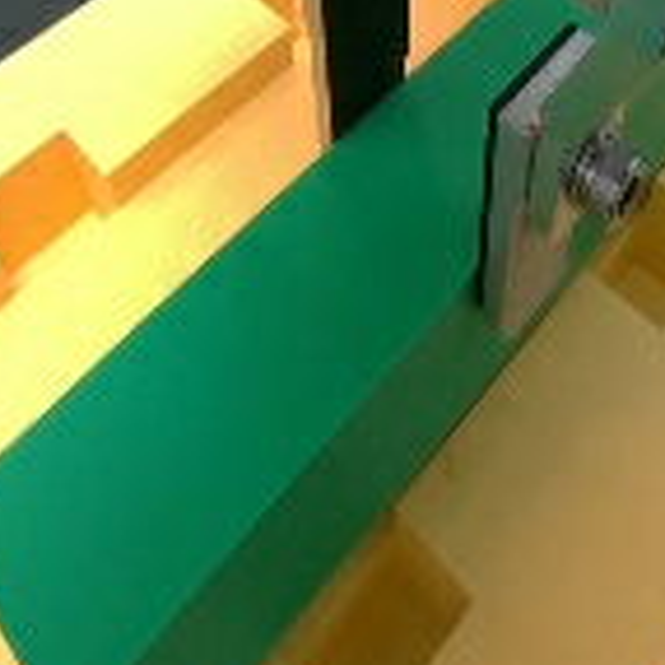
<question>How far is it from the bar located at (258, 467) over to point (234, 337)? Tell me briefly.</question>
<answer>Best guess: 2.0 cm.</answer>
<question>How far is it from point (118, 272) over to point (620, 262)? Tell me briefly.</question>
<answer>Best guess: 14.1 cm.</answer>
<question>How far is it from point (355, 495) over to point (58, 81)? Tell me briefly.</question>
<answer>Best guess: 15.6 cm.</answer>
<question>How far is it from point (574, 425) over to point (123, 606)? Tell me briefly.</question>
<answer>Best guess: 10.0 cm.</answer>
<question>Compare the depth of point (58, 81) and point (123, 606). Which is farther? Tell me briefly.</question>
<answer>Point (58, 81) is further.</answer>
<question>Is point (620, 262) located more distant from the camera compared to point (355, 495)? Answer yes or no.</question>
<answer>yes</answer>
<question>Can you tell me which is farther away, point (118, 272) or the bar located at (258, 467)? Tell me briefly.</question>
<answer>I'd go with point (118, 272).</answer>
